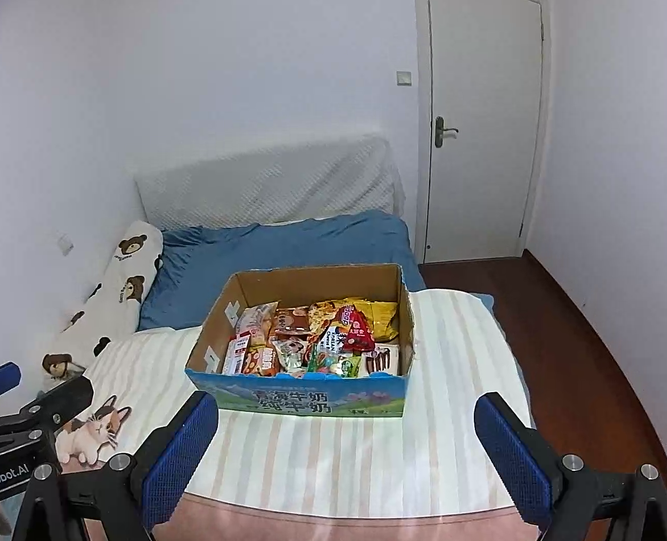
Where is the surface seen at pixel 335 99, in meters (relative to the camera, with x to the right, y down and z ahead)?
(0.002, -0.873, 1.455)

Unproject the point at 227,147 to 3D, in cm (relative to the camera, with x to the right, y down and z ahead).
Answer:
(-56.5, -67.2, 155.7)

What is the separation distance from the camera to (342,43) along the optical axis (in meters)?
1.27

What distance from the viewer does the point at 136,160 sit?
1511 millimetres

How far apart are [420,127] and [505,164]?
601 mm

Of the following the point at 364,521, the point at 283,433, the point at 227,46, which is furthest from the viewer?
the point at 227,46

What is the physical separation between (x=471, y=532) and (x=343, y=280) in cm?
46.3

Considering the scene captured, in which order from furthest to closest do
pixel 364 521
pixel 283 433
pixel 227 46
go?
pixel 227 46 → pixel 283 433 → pixel 364 521

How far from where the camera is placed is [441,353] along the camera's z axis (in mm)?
493

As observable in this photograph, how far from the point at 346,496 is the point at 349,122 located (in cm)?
160.4

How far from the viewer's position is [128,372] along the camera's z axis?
51.2 centimetres

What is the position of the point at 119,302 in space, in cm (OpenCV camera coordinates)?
(-90.4, 10.8, 112.3)

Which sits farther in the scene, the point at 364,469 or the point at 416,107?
the point at 416,107

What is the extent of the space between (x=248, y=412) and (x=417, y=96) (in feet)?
5.30

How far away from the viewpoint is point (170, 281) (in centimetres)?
136.2

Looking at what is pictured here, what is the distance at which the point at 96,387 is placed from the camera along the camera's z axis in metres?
0.48

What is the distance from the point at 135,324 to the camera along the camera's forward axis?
109.6 cm

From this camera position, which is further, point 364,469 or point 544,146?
point 544,146

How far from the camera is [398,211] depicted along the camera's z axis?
70.93 inches

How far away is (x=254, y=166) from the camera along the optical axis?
157.8 centimetres

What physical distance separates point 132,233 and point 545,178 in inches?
95.99

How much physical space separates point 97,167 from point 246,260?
0.95 meters
